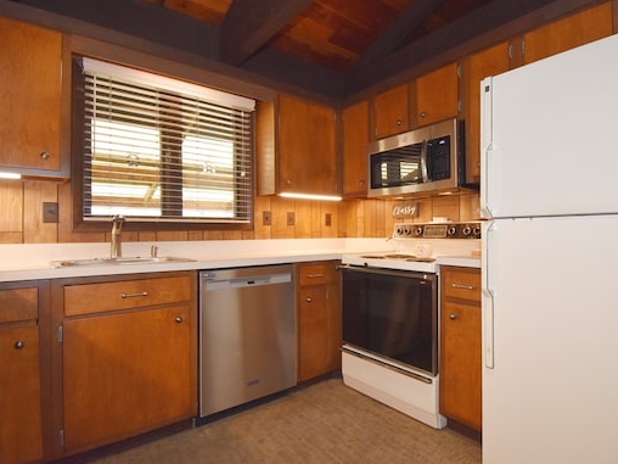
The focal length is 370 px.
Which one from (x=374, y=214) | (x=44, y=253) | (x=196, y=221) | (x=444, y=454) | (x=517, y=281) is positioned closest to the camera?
(x=517, y=281)

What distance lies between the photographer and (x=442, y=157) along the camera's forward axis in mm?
2222

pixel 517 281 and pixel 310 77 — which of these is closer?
pixel 517 281

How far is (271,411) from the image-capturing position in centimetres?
229

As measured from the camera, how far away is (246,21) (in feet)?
7.66

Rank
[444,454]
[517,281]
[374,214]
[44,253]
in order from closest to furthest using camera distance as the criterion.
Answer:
1. [517,281]
2. [444,454]
3. [44,253]
4. [374,214]

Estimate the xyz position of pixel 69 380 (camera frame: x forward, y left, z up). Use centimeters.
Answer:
(177, 108, -68)

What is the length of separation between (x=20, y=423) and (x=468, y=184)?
2.51 meters

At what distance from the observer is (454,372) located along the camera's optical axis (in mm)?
1902

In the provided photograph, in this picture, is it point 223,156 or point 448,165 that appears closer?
point 448,165

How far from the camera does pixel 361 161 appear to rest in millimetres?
2899

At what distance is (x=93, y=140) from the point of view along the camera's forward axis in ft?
7.49

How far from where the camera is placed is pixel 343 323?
262 cm

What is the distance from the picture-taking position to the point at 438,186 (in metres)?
2.22

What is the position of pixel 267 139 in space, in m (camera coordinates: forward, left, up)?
(2.84, 0.31, 0.71)

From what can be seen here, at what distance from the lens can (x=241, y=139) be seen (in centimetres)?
287

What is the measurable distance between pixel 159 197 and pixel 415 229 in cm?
182

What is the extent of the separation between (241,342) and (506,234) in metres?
1.60

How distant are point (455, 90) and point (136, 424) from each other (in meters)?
2.55

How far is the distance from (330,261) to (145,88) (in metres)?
1.67

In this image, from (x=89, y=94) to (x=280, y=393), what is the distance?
2.20 meters

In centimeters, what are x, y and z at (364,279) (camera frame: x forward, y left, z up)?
(244, -38, -32)
